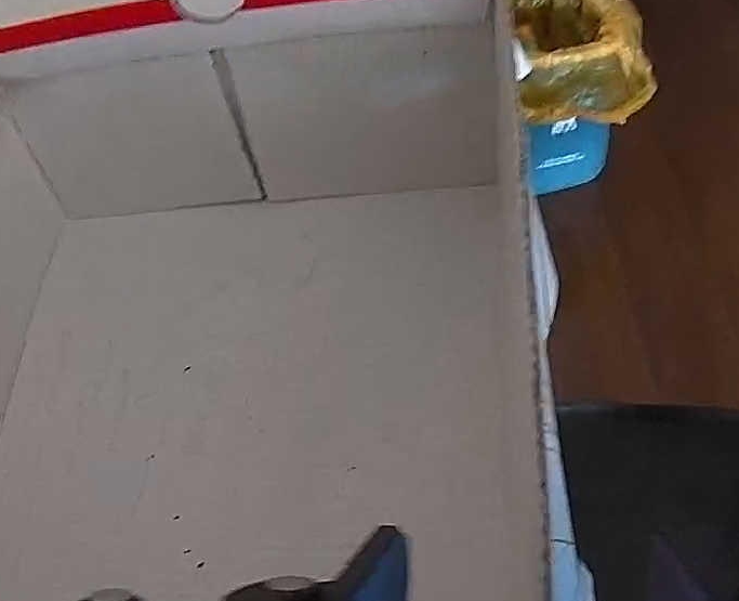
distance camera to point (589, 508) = 22 in
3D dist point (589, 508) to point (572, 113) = 30 in
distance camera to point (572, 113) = 46 in
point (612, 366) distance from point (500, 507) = 35 in
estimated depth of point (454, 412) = 10 in
